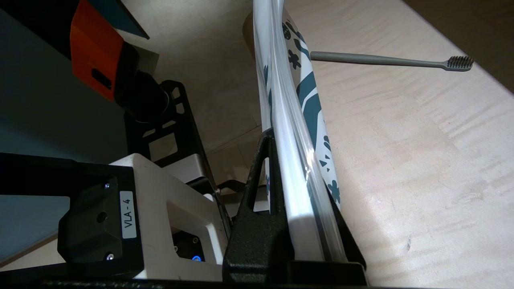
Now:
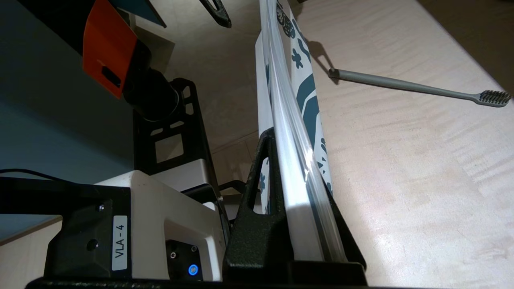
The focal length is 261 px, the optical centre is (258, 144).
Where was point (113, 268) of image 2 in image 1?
[123, 236]
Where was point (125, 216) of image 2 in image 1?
[130, 192]
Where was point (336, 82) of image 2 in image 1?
[318, 64]
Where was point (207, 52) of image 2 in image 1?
[192, 60]
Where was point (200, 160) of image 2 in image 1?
[195, 155]
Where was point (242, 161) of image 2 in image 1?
[235, 164]
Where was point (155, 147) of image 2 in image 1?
[149, 148]
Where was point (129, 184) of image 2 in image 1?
[131, 164]
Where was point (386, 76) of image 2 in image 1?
[363, 54]
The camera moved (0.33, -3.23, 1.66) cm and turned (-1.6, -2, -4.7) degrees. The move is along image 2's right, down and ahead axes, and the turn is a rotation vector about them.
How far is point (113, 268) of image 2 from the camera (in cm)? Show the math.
Same point in image 1: (123, 236)
Lens distortion: small
With the camera's turn undone = (123, 236) rotated by (1.6, 2, 4.7) degrees = (129, 216)
Disparity in y = 216 - 268 = -52 px
Pixels from centre = 216 - 144 = 72 px
Depth = (focal length * move down - pixels from centre * move ahead) / disparity = (261 * (-3.23) - 72 * 1.66) / (-52) = (-843.03 - 119.52) / (-52) = -962.55 / (-52) = 18.5 cm
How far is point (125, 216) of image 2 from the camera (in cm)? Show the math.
Same point in image 1: (130, 192)
Lens distortion: small
With the camera's turn undone = (130, 192) rotated by (1.6, 2, 4.7) degrees = (138, 174)
Disparity in y = 174 - 216 = -42 px
Pixels from centre = 174 - 144 = 30 px
Depth = (focal length * move down - pixels from centre * move ahead) / disparity = (261 * (-3.23) - 30 * 1.66) / (-42) = (-843.03 - 49.8) / (-42) = -892.83 / (-42) = 21.3 cm
